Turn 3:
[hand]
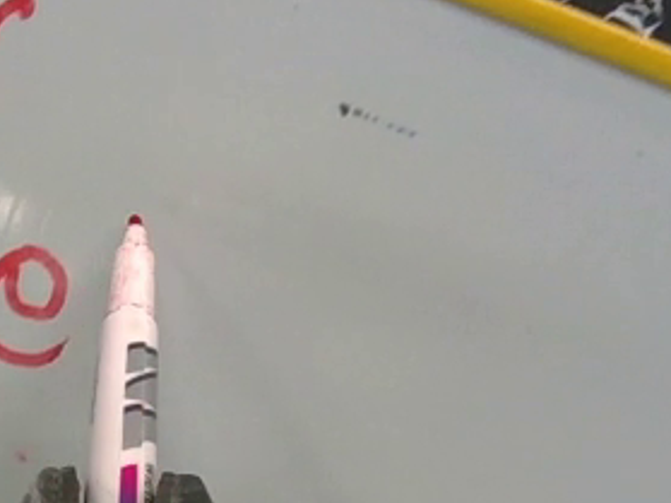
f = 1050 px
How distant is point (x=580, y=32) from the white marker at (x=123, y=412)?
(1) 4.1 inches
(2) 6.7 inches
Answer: 1
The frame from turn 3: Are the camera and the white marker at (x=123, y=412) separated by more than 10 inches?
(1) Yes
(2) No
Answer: 2
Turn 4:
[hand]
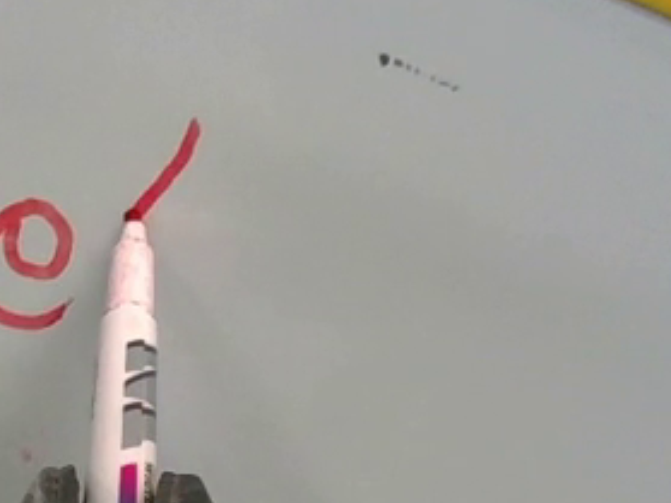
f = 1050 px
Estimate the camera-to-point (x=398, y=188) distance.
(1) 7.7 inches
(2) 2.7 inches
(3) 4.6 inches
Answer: 1
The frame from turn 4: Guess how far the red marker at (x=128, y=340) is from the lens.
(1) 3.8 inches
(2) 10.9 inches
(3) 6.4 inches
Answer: 3
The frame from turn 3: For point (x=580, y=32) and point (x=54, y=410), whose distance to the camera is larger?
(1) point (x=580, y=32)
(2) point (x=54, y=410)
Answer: 2
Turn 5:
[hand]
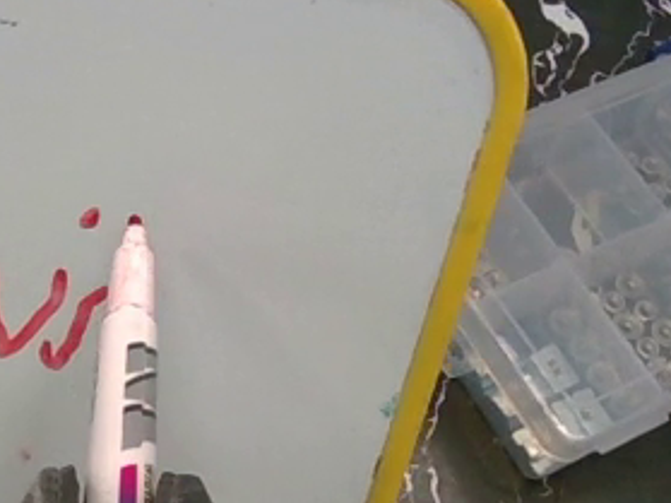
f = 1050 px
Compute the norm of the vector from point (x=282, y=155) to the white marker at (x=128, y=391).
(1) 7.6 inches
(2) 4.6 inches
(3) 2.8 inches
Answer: 3
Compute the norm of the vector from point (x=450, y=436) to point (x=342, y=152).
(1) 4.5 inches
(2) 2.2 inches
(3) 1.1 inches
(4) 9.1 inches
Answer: 4
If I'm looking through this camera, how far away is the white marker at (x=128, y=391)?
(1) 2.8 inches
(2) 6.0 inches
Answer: 2
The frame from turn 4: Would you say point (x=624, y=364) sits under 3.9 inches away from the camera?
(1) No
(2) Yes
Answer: 1
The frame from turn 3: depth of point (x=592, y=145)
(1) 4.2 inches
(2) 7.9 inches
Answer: 2
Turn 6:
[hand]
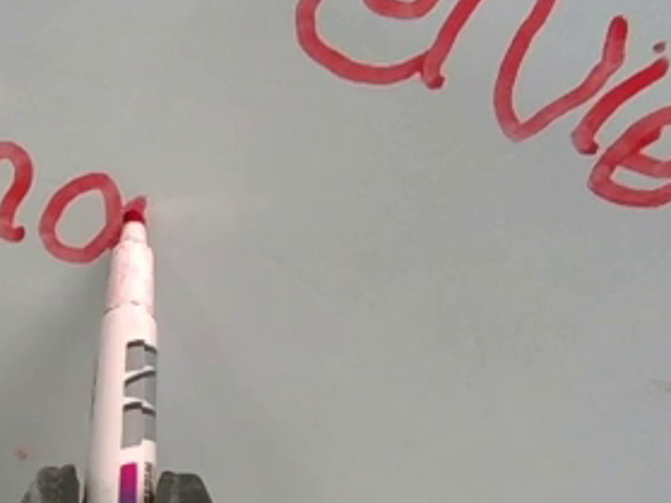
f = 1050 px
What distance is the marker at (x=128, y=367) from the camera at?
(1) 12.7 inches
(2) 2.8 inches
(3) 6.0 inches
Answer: 3
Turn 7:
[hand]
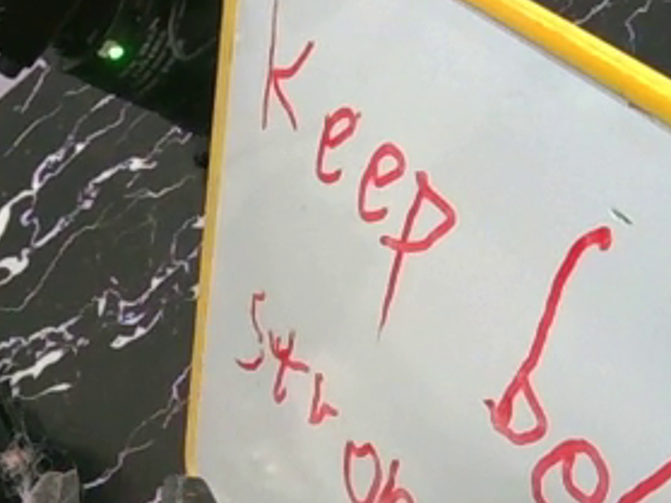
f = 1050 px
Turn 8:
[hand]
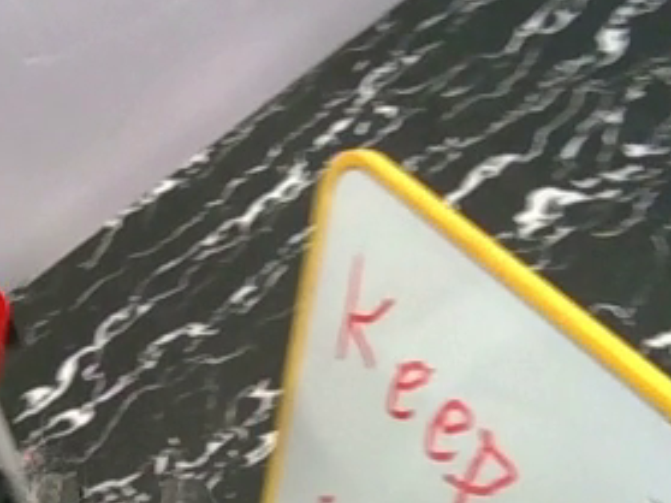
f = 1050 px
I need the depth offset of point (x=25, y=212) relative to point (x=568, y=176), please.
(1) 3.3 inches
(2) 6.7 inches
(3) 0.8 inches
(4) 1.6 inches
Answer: 2
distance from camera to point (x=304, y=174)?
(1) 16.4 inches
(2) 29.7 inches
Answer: 2
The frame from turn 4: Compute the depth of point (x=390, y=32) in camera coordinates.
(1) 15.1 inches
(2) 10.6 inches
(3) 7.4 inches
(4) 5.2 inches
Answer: 3
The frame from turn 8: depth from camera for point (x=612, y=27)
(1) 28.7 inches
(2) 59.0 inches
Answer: 1
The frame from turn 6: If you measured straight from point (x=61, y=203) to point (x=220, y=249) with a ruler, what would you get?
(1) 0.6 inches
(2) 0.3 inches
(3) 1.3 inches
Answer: 3
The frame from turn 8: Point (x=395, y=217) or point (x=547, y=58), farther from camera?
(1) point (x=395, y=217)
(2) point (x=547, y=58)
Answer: 2
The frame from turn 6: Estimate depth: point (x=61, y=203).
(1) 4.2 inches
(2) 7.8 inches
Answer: 2
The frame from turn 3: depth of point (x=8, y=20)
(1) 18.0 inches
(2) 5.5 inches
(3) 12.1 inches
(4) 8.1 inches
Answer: 4
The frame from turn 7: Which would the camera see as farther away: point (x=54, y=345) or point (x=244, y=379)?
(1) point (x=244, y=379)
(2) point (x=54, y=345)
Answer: 2
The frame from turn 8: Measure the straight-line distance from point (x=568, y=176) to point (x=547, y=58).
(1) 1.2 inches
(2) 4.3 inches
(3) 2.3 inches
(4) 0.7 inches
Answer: 2
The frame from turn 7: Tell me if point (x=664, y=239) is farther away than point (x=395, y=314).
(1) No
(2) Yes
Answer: 1
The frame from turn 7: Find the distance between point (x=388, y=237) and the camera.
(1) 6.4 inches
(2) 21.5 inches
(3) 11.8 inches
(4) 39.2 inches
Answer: 3
